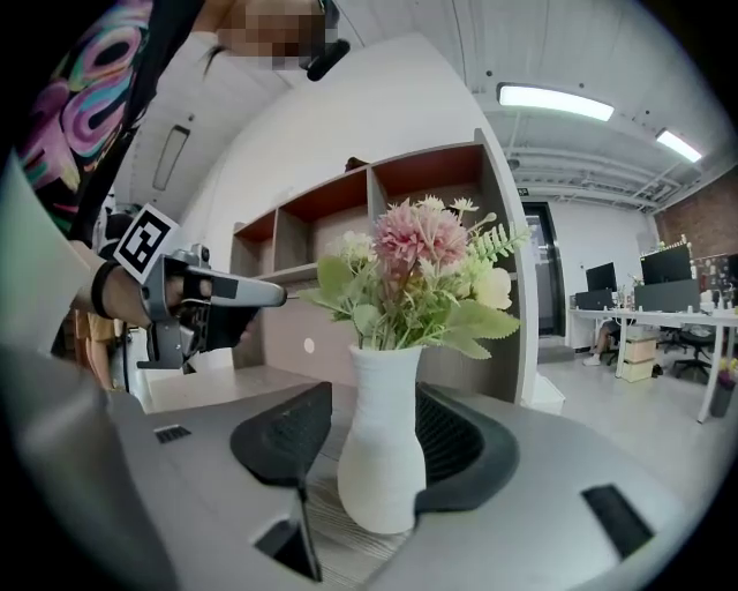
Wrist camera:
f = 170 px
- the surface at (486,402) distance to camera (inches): 2.6
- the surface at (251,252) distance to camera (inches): 22.8
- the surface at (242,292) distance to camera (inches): 5.9
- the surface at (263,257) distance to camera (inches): 23.7
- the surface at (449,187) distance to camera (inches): 14.3
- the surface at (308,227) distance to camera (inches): 20.4
